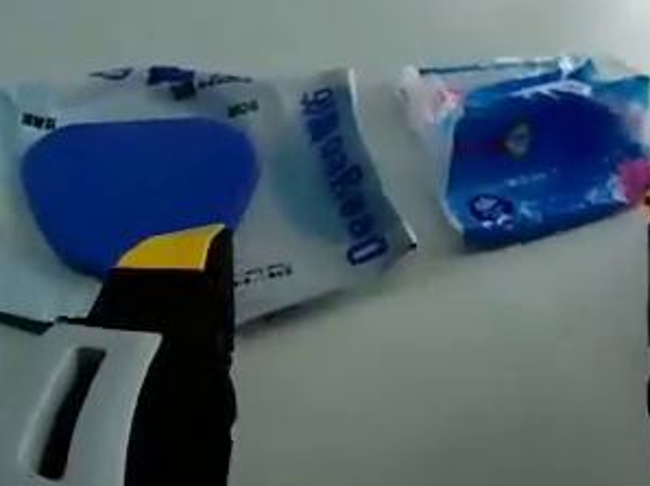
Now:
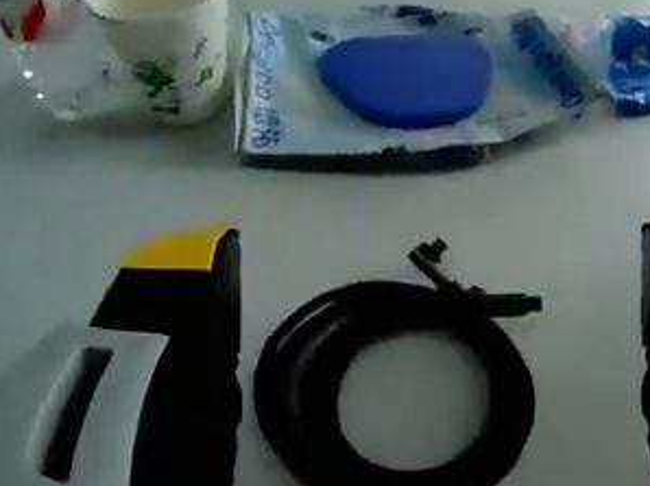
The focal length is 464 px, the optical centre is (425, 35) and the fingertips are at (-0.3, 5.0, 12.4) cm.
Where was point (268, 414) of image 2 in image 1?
out of view
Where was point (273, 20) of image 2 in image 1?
out of view
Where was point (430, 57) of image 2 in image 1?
[168, 157]
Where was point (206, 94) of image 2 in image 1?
out of view
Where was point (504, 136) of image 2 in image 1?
[248, 312]
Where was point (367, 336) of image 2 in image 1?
out of view
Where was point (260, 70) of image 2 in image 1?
out of view
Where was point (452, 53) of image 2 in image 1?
[201, 149]
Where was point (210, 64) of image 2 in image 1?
out of view
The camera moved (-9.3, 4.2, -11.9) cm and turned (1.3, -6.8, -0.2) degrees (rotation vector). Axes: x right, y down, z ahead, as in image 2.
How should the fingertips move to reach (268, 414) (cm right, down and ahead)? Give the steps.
Same point in image 1: out of view, so can't triangulate
Estimated depth ≈ 12.5 cm
Right of the camera ≈ -6.0 cm
Down from the camera ≈ 14.5 cm
Offset = (right, down, depth) - fingertips = (-6.0, 14.5, 12.5) - (-0.3, 5.0, 12.4) = (-5.7, 9.5, 0.1) cm
Would closing now pinch that exact spot? no
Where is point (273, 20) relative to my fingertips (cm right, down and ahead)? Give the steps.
Same point in image 1: out of view, so can't triangulate
Estimated depth ≈ 28.3 cm
Right of the camera ≈ -9.7 cm
Down from the camera ≈ -0.9 cm
Offset = (right, down, depth) - fingertips = (-9.7, -0.9, 28.3) - (-0.3, 5.0, 12.4) = (-9.4, -5.9, 15.9) cm
Would closing now pinch that exact spot? no
